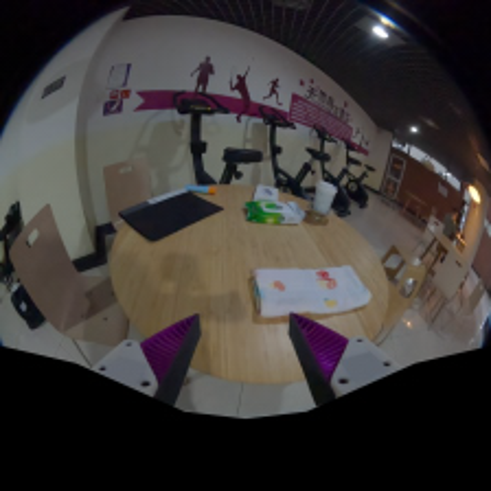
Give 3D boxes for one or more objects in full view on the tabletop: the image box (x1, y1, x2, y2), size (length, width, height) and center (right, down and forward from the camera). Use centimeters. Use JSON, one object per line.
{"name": "folded white towel", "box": [254, 265, 370, 318], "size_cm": [28.6, 12.8, 2.4], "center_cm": [16.0, 10.4, 40.7]}

